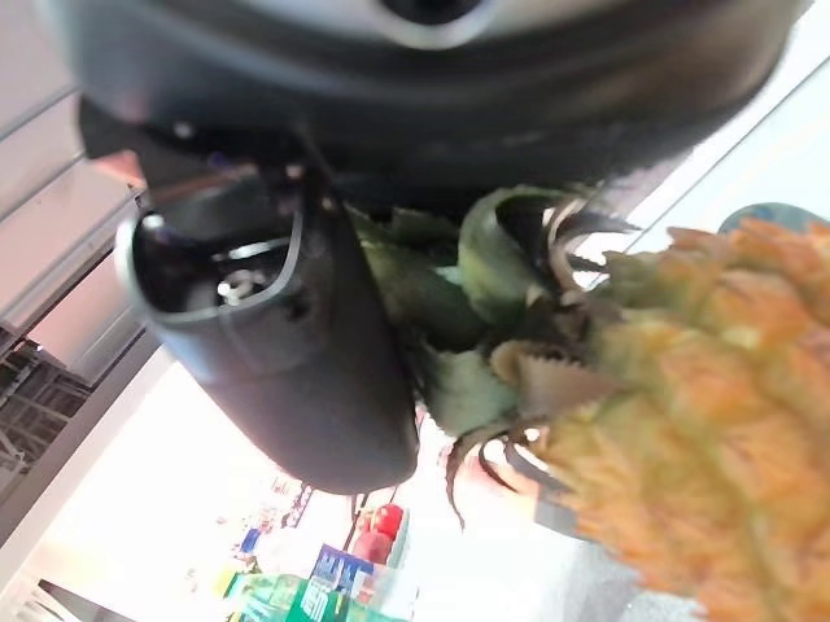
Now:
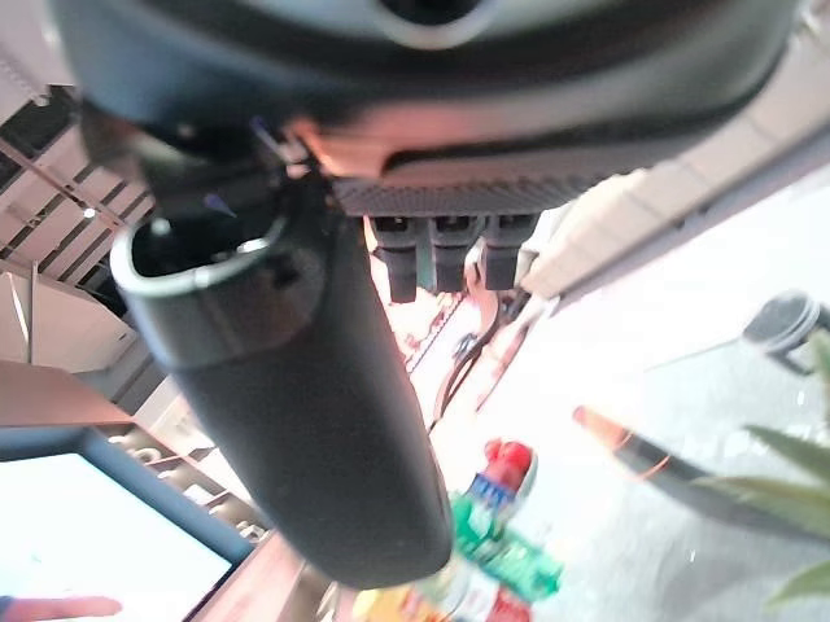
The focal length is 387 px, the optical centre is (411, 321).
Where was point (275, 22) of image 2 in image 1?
on the gripper
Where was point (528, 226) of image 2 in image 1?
moved
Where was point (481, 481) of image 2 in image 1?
[329, 558]
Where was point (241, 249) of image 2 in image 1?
moved
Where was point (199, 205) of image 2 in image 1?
on the gripper
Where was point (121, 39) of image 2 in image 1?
on the gripper
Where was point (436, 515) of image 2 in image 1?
moved
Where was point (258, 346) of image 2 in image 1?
on the gripper
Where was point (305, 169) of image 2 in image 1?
on the gripper
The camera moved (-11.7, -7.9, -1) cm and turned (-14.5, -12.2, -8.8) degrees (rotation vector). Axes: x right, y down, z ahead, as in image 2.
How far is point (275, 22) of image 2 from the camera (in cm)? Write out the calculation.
Match in image 1: it moves with the camera, so can't triangulate
Depth ≈ 4.2 cm
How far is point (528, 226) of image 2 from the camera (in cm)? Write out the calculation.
Match in image 1: it moved, so can't triangulate
Depth ≈ 11.6 cm
